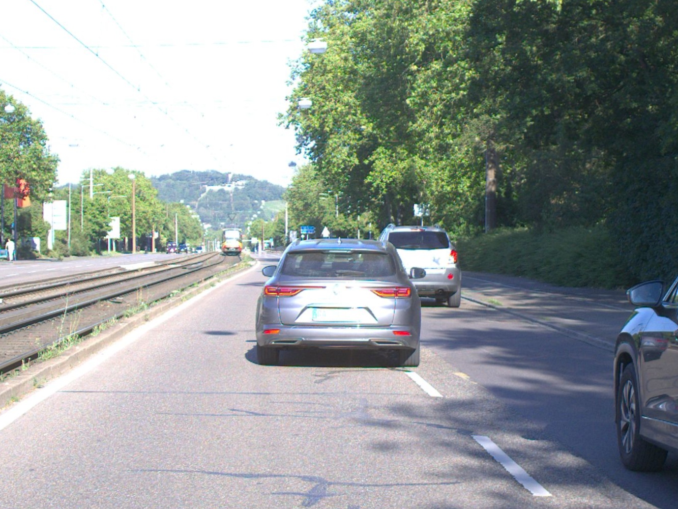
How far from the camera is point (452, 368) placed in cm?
2037

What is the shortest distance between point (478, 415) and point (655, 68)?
89.0ft

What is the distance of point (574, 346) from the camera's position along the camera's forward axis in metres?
24.8

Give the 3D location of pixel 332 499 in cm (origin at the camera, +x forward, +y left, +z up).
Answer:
(1023, 3, -143)

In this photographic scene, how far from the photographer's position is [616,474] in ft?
37.7

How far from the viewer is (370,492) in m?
10.4

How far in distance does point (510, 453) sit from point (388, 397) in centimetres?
408

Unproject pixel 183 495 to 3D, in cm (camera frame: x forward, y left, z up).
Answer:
(1031, 92, -142)

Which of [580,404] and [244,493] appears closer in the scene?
[244,493]

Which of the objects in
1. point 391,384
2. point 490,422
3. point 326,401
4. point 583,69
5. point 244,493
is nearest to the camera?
point 244,493

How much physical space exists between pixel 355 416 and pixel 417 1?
6304 cm

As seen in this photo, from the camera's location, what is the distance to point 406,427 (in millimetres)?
13925

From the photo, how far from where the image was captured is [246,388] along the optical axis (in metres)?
17.4

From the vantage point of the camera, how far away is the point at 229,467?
11.5 m

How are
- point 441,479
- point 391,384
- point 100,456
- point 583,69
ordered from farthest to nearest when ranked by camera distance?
point 583,69 → point 391,384 → point 100,456 → point 441,479

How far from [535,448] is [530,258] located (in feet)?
160

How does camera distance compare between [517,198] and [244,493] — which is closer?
[244,493]

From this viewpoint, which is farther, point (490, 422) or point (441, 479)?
point (490, 422)

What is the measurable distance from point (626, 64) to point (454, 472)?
111 ft

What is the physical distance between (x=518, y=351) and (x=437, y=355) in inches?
65.3

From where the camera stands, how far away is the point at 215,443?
506 inches

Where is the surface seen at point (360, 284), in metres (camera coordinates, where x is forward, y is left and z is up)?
(18.22, -0.23, -0.32)

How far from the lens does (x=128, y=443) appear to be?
12.8m
